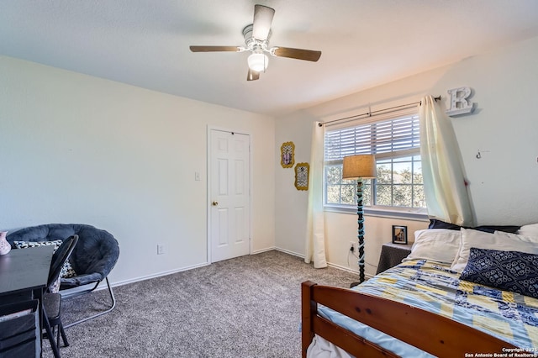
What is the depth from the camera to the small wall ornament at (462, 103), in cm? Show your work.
Edges: (460, 87), (460, 115)
Actual size across the line of sight: about 28.0 cm
Size in pixels = 115 - 87 = 28 px
Focal length: about 250 px
Depth = focal length * actual size / size in pixels = 250 * 28.0 / 28 = 250.0 cm
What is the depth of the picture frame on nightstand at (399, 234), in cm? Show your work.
Edges: (399, 225), (399, 244)
Actual size across the line of sight: about 21.2 cm
Size in pixels = 244 - 225 = 19 px
Depth = focal length * actual size / size in pixels = 250 * 21.2 / 19 = 278.9 cm
